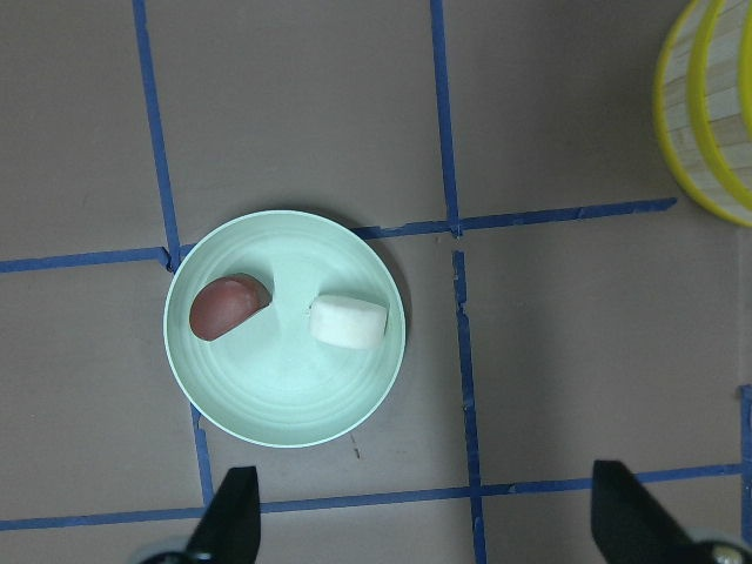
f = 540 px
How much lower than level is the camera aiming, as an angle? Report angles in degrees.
83
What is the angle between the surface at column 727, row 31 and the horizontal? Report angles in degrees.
86
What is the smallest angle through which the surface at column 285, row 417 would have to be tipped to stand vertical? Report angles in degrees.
61
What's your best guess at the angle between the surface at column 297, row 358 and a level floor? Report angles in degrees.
1
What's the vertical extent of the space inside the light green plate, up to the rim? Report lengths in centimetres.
2.3
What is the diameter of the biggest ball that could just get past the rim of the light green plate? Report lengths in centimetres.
19.1
